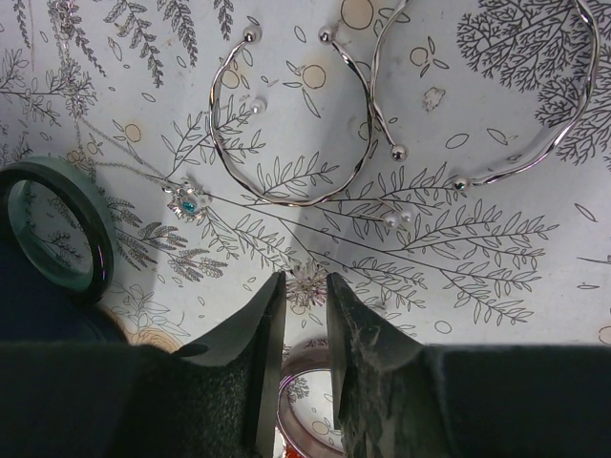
The image puts pixel (570, 201) at a depth of twelve centimetres.
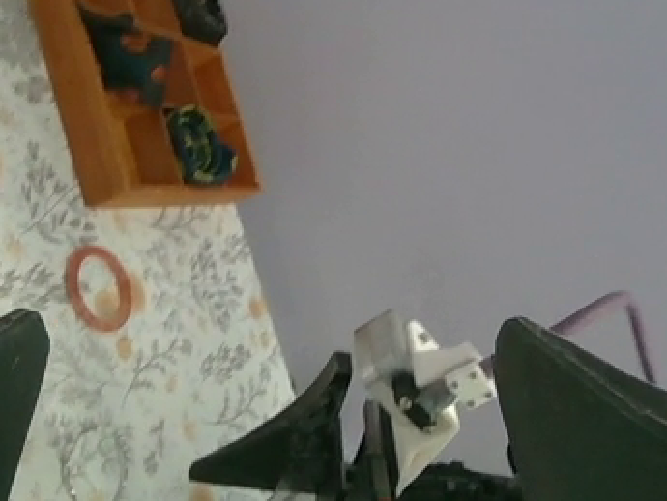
The image puts pixel (615, 130) at a depth of eighty-one centimetres.
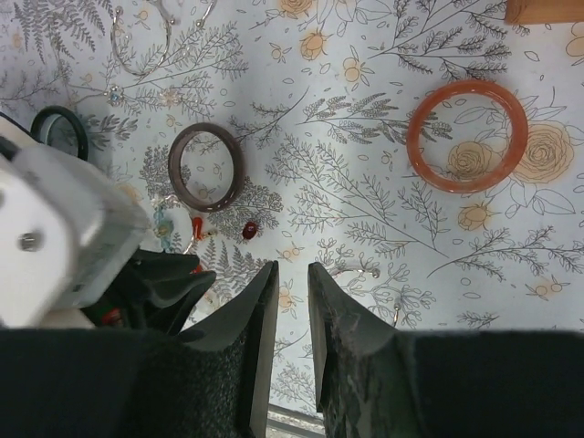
The image puts pixel (289, 339) at a depth of thirty-two centimetres.
